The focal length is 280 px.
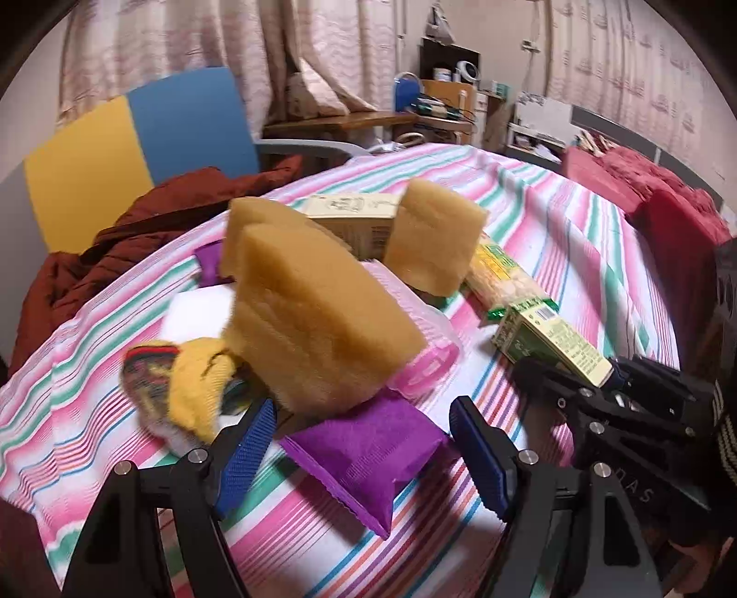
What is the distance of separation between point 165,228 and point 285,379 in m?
0.415

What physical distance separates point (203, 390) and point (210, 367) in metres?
0.012

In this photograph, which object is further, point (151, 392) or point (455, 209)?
point (455, 209)

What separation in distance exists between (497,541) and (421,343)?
96 millimetres

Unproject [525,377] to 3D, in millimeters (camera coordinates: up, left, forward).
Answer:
(-31, -89, 134)

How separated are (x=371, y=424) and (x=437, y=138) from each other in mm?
1949

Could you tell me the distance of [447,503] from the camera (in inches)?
3.97

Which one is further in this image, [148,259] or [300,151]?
[300,151]

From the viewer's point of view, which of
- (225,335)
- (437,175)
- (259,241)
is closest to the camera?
(259,241)

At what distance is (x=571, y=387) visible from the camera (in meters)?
0.105

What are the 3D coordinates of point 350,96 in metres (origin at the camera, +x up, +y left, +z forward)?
(1.013, 0.050, 0.978)

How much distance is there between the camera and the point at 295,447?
108 millimetres

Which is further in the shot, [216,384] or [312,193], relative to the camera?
[312,193]

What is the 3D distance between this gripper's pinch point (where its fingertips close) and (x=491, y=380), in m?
0.075

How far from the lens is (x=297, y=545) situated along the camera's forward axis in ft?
0.293

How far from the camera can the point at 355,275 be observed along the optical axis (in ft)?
0.327

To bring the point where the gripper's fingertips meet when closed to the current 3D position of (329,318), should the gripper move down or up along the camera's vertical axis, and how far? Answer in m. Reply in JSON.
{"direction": "up", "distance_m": 0.036}

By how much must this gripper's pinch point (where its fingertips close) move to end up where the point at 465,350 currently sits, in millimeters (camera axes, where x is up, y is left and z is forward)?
(17, -62, 31)

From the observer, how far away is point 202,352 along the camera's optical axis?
4.62 inches

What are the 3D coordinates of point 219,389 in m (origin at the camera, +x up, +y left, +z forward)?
(-0.029, 0.060, 0.106)

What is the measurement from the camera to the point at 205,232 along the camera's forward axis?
0.289 metres

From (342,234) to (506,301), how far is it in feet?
0.403

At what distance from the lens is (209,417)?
99 millimetres

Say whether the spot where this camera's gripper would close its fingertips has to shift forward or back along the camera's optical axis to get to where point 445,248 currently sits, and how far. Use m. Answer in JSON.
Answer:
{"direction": "forward", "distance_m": 0.033}

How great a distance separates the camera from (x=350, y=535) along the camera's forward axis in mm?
94

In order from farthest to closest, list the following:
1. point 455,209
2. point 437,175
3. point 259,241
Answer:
point 437,175
point 455,209
point 259,241

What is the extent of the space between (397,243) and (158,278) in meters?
0.239
